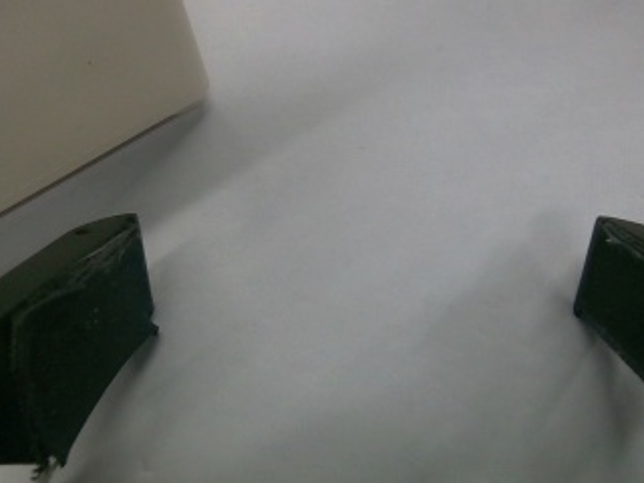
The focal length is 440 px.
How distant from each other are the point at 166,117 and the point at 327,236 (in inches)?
2.07

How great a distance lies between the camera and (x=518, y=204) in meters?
0.109

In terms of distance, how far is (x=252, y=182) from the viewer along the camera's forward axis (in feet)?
0.361

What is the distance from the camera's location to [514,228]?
0.348 ft

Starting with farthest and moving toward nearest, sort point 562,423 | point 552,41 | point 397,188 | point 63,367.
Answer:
point 552,41
point 397,188
point 562,423
point 63,367

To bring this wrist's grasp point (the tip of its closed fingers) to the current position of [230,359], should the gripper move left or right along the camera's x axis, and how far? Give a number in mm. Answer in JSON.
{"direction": "left", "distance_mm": 32}

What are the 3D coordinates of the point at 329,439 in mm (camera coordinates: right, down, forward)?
(1, 40, 87)

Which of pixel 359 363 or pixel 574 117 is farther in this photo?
pixel 574 117

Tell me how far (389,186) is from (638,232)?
0.178 feet

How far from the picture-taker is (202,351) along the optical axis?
94 mm

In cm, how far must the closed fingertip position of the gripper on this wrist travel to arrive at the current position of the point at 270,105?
4.8

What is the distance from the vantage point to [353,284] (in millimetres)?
100

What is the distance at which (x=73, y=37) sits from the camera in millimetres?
87

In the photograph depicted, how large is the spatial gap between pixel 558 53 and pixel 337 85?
6.9cm

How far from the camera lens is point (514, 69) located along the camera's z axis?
126 mm

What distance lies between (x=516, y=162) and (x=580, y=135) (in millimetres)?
22

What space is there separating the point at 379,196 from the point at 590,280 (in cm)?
5.0

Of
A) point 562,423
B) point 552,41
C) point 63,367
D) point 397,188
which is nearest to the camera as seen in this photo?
point 63,367

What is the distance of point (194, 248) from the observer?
0.103m

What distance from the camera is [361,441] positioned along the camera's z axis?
0.087 meters

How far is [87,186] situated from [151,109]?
2.5 cm

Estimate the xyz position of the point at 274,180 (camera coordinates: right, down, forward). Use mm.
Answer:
(-12, -15, 110)

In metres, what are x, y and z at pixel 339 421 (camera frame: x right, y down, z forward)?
(0.004, 0.037, 0.089)

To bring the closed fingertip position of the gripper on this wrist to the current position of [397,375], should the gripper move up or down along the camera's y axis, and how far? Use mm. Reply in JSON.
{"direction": "down", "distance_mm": 26}

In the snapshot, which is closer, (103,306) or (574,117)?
(103,306)

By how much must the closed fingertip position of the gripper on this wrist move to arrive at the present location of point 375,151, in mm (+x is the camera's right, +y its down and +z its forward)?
(1, -25, 3)
